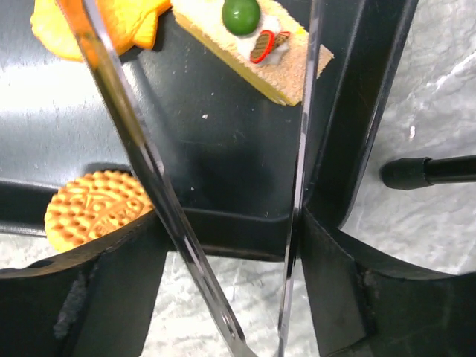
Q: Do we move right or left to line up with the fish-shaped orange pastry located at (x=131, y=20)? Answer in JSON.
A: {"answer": "left"}
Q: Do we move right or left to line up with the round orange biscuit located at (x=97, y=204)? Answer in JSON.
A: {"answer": "left"}
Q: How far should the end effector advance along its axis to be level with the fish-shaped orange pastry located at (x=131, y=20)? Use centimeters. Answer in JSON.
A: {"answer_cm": 5.0}
